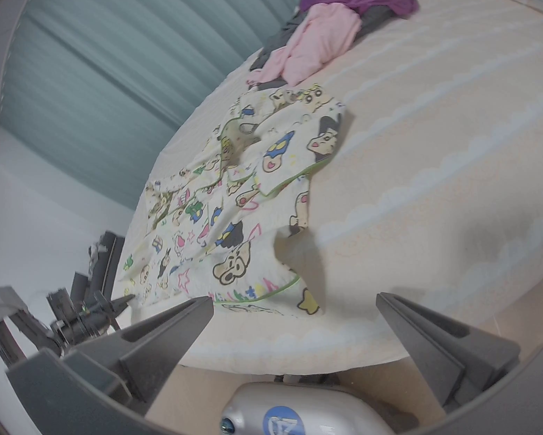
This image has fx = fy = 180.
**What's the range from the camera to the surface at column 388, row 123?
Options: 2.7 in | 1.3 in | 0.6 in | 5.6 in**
5.6 in

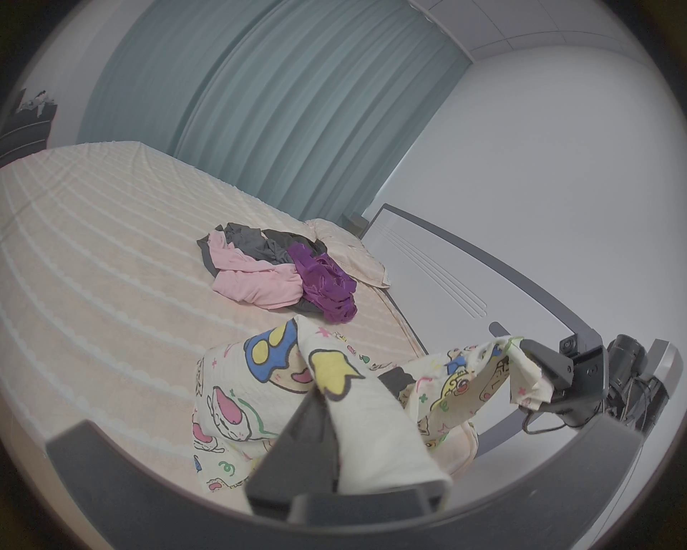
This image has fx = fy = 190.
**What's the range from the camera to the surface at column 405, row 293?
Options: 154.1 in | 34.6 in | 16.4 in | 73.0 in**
34.6 in

